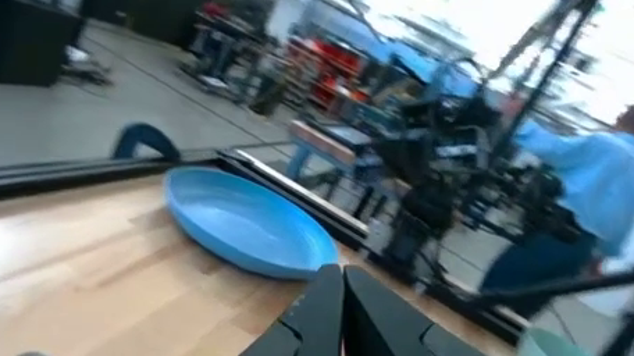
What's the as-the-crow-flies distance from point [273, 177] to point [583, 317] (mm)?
4007

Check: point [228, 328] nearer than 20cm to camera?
nope

